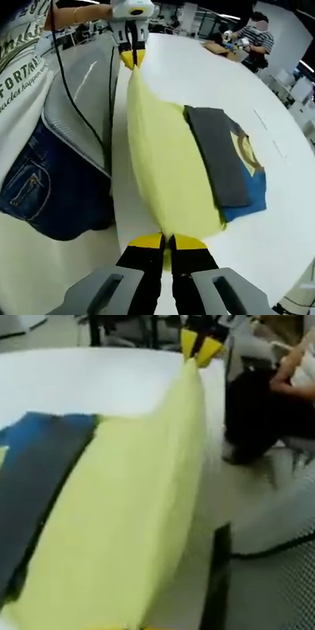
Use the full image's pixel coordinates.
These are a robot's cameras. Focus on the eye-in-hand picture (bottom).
Input: what is distance between point (15, 595) and point (206, 519)
1: 12.0 cm 2: 23.8 cm
Output: 2
Input: nearer the camera? point (206, 519) or point (162, 324)
1: point (206, 519) 2: point (162, 324)
Output: 1
Input: How far back is point (235, 355) relative to point (32, 375), as seen by the camera?
1: 44.3 cm 2: 171.4 cm 3: 87.2 cm 4: 337.1 cm
Output: 3
Input: How far back from the lens is point (211, 355)?
1: 42.2 cm 2: 29.4 cm
Output: 2
Input: What's the straight distance from point (211, 355) over to point (32, 375)?
1: 73.9 cm 2: 29.1 cm 3: 46.4 cm 4: 117.8 cm
Output: 3
Input: How far away from the viewer does point (184, 348) sit?
1: 8.3 cm 2: 30.1 cm 3: 15.8 cm
Output: 2
Input: I need the actual distance from point (184, 348) to point (235, 355), not the on-screen one.
1: 134.2 cm 2: 214.3 cm 3: 84.1 cm
Output: 1
